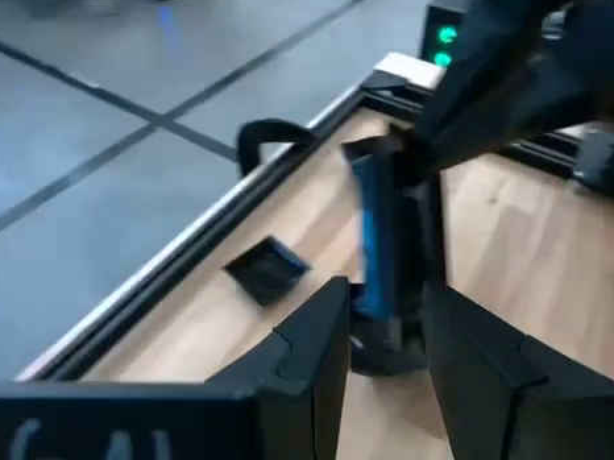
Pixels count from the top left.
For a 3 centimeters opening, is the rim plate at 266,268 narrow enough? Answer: Nope
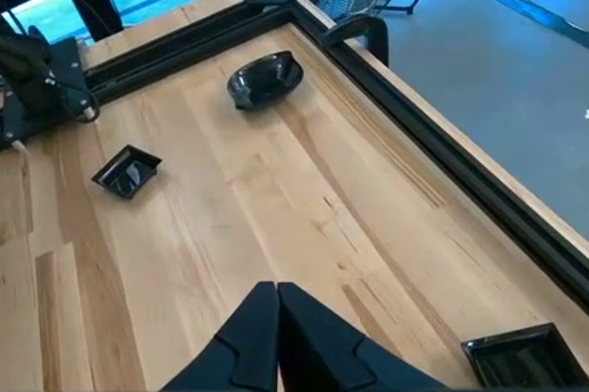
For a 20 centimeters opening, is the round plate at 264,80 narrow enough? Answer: Yep
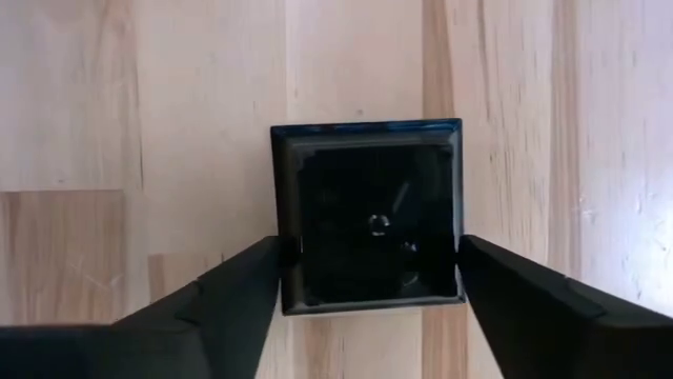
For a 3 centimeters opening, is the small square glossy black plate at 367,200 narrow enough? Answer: Nope
